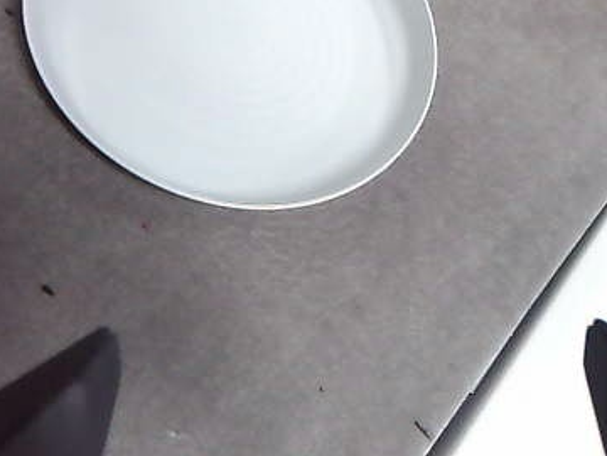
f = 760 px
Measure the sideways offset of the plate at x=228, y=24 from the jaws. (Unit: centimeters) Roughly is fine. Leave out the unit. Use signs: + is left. +6
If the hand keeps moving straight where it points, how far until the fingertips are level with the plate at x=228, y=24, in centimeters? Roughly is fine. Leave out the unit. 25
